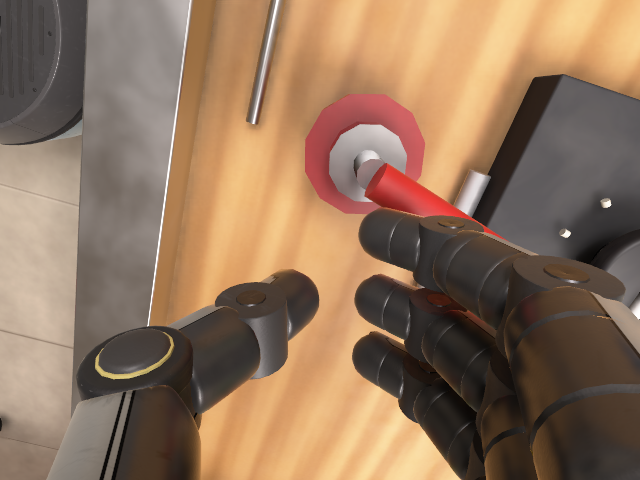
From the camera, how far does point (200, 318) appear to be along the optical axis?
11.5cm

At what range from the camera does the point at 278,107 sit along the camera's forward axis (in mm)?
260

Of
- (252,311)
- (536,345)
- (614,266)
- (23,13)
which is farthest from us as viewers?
(23,13)

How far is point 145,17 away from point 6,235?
145.7 centimetres

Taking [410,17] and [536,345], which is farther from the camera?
[410,17]

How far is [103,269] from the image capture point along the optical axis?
26.9cm

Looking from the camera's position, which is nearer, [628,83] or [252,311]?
[252,311]

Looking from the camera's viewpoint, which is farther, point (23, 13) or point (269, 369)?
point (23, 13)

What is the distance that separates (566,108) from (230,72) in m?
0.22

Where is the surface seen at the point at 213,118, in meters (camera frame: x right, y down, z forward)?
(-0.079, -0.090, 0.264)

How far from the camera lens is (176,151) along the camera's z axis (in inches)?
9.47

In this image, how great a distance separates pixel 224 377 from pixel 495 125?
0.825 ft

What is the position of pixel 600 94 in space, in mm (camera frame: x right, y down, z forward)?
(172, -89, 218)

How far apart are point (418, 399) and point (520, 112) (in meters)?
0.21

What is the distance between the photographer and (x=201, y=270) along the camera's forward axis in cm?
31.2

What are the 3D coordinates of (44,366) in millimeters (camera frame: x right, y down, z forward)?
(-1137, 522, 1472)

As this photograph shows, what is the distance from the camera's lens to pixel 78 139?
1.12m

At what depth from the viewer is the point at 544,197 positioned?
0.796 feet

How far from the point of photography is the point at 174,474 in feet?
0.23

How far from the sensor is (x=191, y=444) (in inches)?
3.21

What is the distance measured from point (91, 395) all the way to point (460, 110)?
10.46 inches

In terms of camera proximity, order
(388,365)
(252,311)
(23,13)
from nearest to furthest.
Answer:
(252,311) < (388,365) < (23,13)

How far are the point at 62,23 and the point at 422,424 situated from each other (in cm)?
98.8
